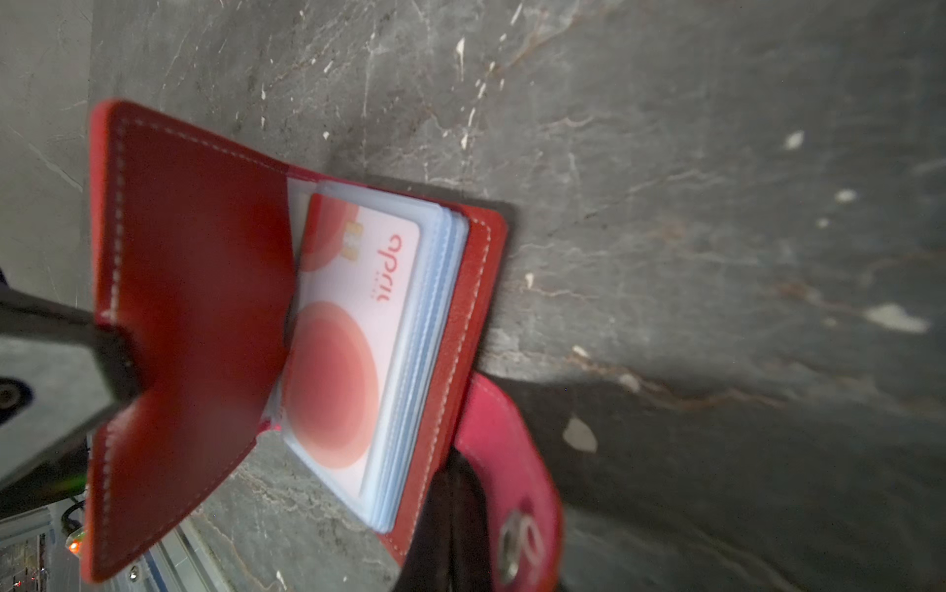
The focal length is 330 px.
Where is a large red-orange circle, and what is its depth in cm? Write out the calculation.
Pixel: (330, 379)
Endpoints: (331, 303), (331, 467)
Size in the image = 467 - 303 = 164 px
Real size ≈ 5.2 cm
Distance = focal length · real size / size in the image = 330 · 5.2 / 164 = 10.5 cm
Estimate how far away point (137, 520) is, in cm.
9.2
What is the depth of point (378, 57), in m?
0.119
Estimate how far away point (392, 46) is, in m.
0.115
